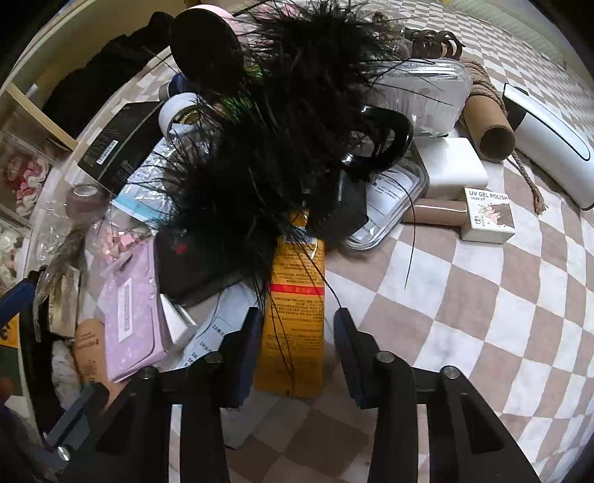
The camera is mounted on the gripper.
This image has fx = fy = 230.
(1) what is distance of the white polish box @ 489,215 to the camera
[a] 108 millimetres [b] 160 millimetres [c] 355 millimetres [d] 239 millimetres
Solution: a
(2) Seen from the camera, which is farther off, the orange tube @ 297,297 or the surface at 253,137?
[a] the orange tube @ 297,297 [b] the surface at 253,137
Solution: a
(3) Which is the far one, the surface at 365,178 or the surface at 298,292?
[a] the surface at 365,178 [b] the surface at 298,292
Solution: b
(4) From this vantage point, how far off is the checked bed cover @ 463,297?
[a] 53 millimetres [b] 110 millimetres [c] 481 millimetres [d] 230 millimetres
Solution: b
(5) Now find how far the checked bed cover @ 463,297 is from the white polish box @ 489,215.
[a] 56 millimetres [b] 83 millimetres
Solution: a
